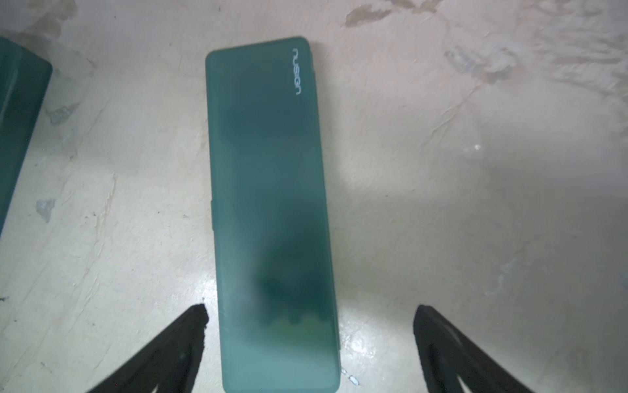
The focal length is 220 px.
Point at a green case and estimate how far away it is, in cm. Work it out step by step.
Pixel: (278, 320)
Endpoints: (212, 221), (326, 214)
Size in pixels = √((326 − 212)² + (221 − 214)²) = 114 px
Actual size ≈ 7.2 cm
Depth = focal length × actual size ÷ size in pixels = 220 × 7.2 ÷ 114 = 13.9 cm
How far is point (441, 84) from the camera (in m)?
0.155
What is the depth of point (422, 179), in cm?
15.1
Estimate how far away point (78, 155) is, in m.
0.174
